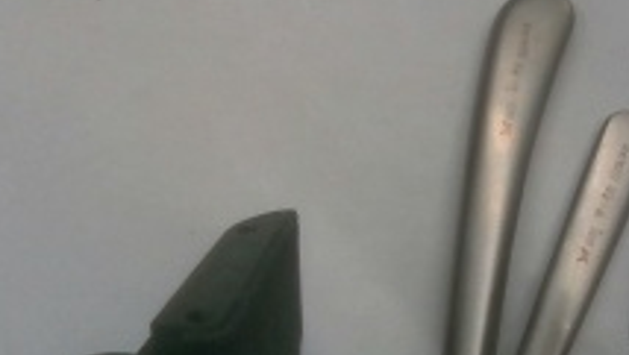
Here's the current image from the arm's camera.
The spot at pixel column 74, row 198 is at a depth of 16.2 cm.
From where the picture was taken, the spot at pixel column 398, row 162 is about 15.0 cm away.
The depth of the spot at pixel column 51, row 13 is 17.6 cm.
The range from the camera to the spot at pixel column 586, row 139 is 14.2 cm.
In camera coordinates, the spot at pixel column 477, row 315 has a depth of 13.5 cm.
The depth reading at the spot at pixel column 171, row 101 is 16.4 cm.
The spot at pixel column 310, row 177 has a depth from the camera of 15.3 cm.
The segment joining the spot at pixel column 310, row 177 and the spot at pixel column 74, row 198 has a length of 5.7 cm.
